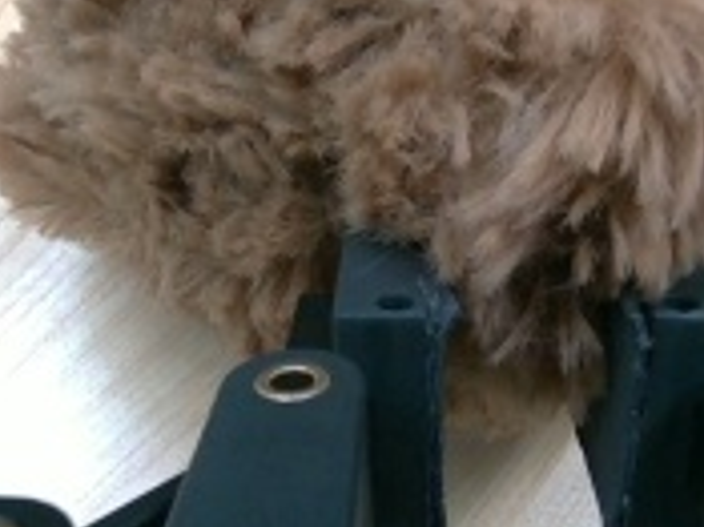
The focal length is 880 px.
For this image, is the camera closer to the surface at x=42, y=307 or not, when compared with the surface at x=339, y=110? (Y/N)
N
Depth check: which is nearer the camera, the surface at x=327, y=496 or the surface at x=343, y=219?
the surface at x=327, y=496
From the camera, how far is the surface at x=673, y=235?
0.085m
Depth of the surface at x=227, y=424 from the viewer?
0.073m
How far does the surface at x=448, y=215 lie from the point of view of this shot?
0.090m
